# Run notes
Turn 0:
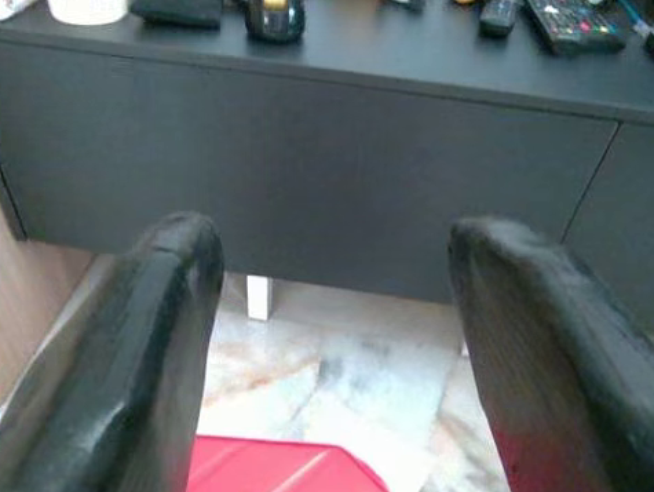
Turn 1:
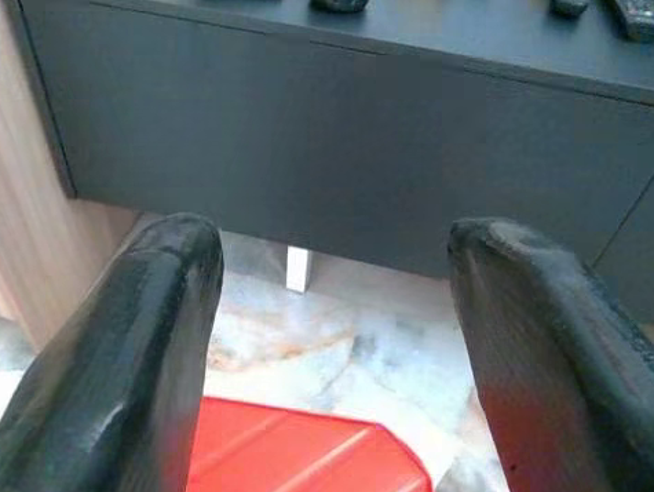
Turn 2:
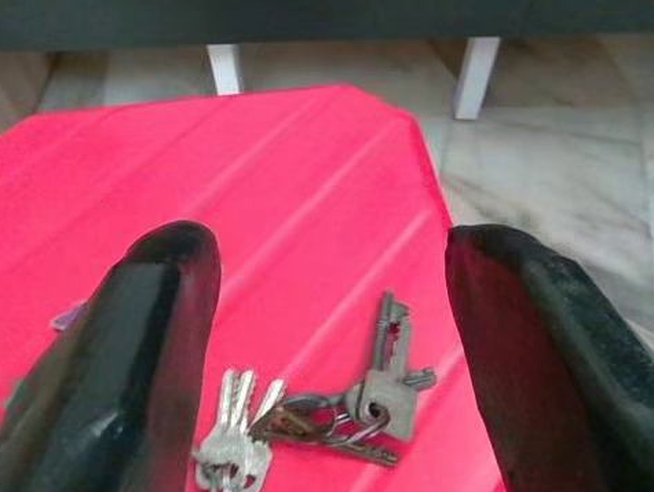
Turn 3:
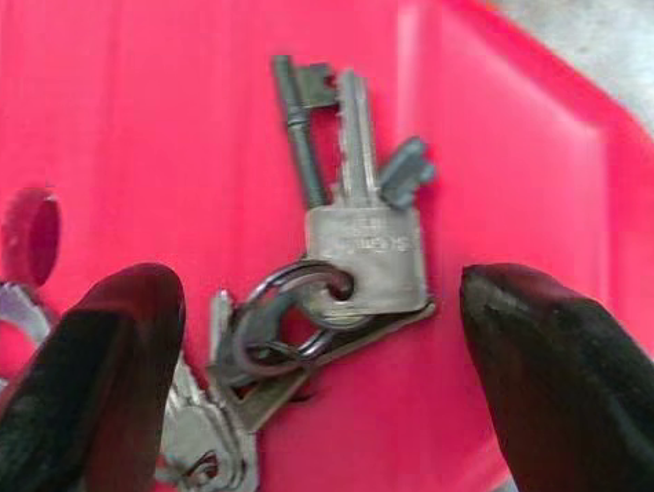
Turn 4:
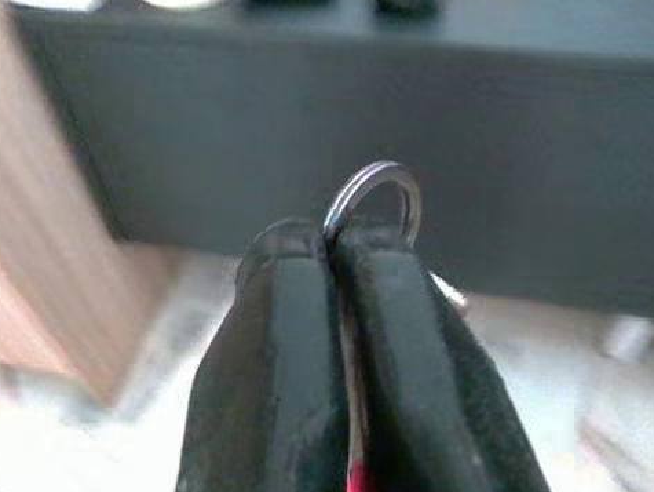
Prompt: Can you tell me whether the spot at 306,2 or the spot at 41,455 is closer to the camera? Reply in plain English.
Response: Depth-wise, of the spot at 306,2 and the spot at 41,455, the nearer is the spot at 306,2.

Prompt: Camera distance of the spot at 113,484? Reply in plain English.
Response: The estimated depth of the spot at 113,484 from the camera is 0.779 meters.

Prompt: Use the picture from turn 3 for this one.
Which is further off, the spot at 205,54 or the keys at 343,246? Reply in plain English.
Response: Between the keys at 343,246 and the spot at 205,54, the one that lies farther from the camera is the spot at 205,54.

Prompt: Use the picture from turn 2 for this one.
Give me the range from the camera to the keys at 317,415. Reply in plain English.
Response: The photo places the keys at 317,415 at a depth of 0.206 meters.

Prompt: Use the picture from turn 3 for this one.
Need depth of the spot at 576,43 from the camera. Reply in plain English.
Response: The camera is separated from the spot at 576,43 by 0.528 meters.

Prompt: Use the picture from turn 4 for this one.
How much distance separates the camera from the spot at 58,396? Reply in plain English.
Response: The spot at 58,396 sits 0.871 meters from the camera.

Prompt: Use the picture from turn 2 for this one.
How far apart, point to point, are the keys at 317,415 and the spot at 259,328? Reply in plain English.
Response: The direct distance between the keys at 317,415 and the spot at 259,328 works out to 0.045 meters.

